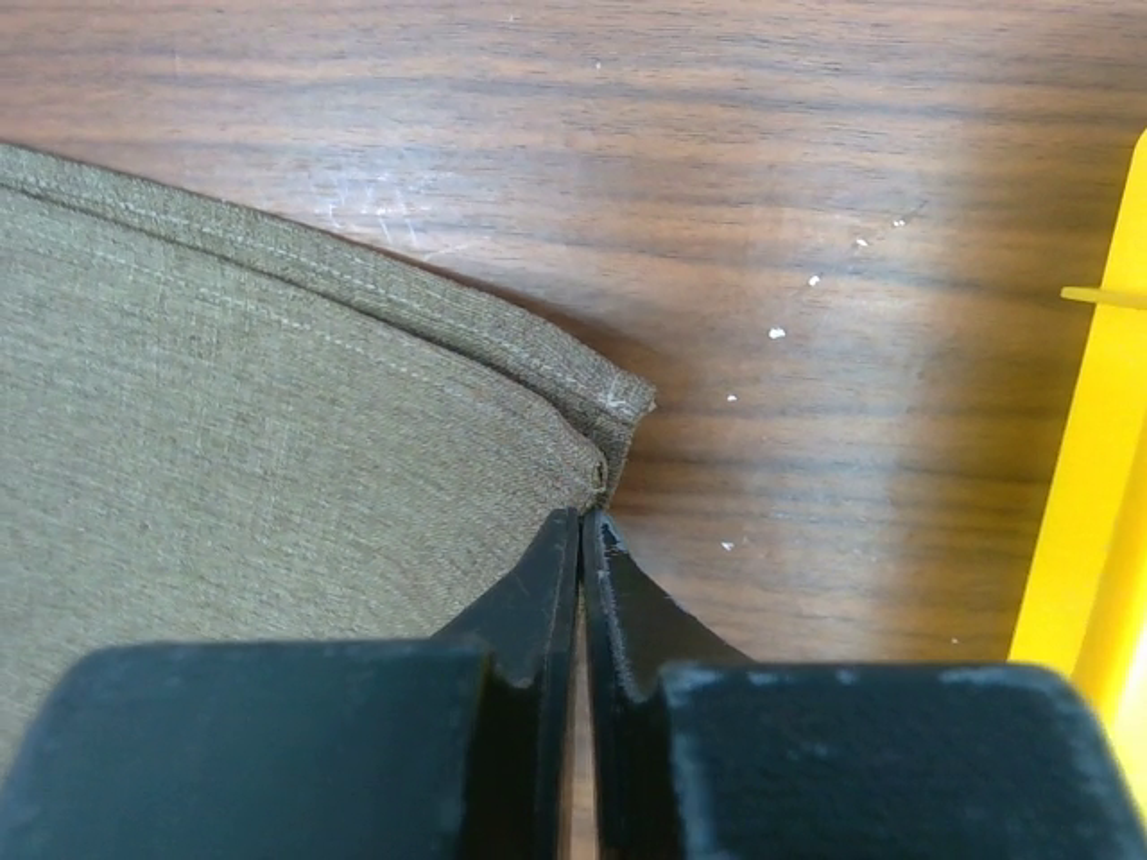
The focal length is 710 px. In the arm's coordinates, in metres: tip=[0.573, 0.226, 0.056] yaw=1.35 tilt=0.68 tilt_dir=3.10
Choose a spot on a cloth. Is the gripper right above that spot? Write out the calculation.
Cloth: at (276, 434)
Going straight down, the gripper lands at: (598, 489)
Error right in the picture ≈ -0.087 m
Error up in the picture ≈ 0.011 m
Picture right, in the arm's axes = (cos(yaw), sin(yaw)) = (cos(1.35), sin(1.35)) = (0.219, 0.976)
Picture up, in the arm's axes = (-sin(yaw), cos(yaw)) = (-0.976, 0.219)
Move = error right · picture right + error up · picture up = -0.087 · (0.219, 0.976) + 0.011 · (-0.976, 0.219) = (-0.030, -0.083) m
Goal = tip + move = (0.573, 0.226) + (-0.030, -0.083) = (0.543, 0.143) m
Distance to move = √((-0.030)² + (-0.083)²) = 0.088 m
Lined up (within 0.02 m)? 0.088 ≥ 0.02, so no
